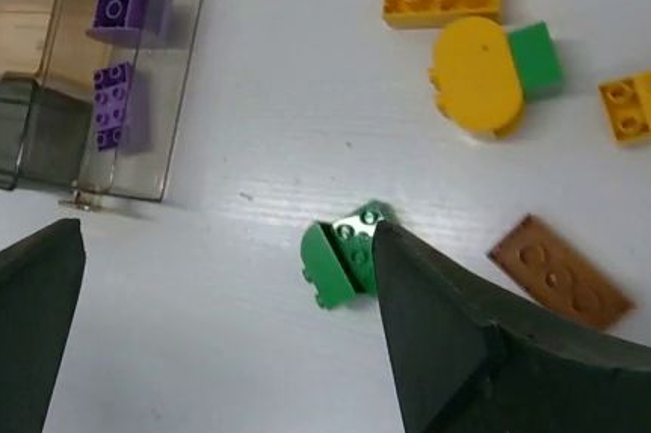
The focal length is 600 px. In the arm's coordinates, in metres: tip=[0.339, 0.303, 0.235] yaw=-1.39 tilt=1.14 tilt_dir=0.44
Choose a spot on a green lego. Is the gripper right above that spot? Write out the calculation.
Green lego: at (343, 257)
Spot straight below the gripper: (426, 263)
Error right in the image: about -0.039 m
Error up in the image: about 0.002 m
Image right, in the arm's axes = (cos(yaw), sin(yaw)) = (cos(-1.39), sin(-1.39)) = (0.180, -0.984)
Image up, in the arm's axes = (-sin(yaw), cos(yaw)) = (0.984, 0.180)
Move = error right * image right + error up * image up = -0.039 * (0.180, -0.984) + 0.002 * (0.984, 0.180) = (-0.005, 0.039) m
Target = tip + move = (0.339, 0.303) + (-0.005, 0.039) = (0.334, 0.342) m
Length of the move = sqrt((-0.005)^2 + 0.039^2) = 0.039 m
Lined up (within 0.02 m)? 0.039 >= 0.02, so no
